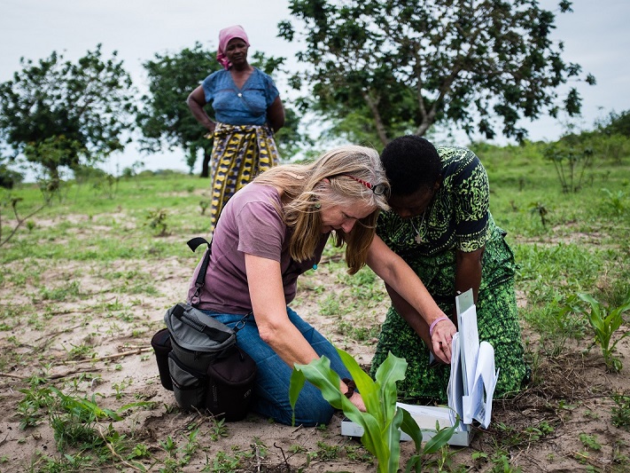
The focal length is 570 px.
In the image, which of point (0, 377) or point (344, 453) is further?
point (0, 377)

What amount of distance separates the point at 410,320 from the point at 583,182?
9.21 m

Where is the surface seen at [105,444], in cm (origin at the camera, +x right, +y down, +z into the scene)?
(-85, 84, 231)

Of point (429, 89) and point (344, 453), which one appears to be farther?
point (429, 89)

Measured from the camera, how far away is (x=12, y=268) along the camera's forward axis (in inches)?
226

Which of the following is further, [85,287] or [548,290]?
[85,287]

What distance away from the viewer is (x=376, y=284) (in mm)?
4532

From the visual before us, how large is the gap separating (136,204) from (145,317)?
25.6 ft

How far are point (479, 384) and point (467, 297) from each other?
0.31 metres

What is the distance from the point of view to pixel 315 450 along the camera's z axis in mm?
2239

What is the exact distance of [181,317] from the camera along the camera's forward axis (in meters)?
2.52

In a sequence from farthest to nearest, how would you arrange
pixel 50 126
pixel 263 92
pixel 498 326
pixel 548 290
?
pixel 50 126 → pixel 263 92 → pixel 548 290 → pixel 498 326

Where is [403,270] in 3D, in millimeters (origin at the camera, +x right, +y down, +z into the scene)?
(401, 152, 2608)

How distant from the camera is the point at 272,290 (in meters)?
2.24

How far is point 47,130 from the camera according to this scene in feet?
88.4

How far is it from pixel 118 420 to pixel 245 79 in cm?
323

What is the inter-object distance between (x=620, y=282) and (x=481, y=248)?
5.22ft

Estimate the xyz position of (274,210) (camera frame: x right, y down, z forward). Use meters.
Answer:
(-0.17, -0.10, 2.34)

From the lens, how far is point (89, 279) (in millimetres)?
5275

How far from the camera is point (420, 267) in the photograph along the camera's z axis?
283 cm

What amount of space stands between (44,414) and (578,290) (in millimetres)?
3186

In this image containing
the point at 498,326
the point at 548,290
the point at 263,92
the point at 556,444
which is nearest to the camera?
the point at 556,444

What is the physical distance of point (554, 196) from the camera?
29.3 feet
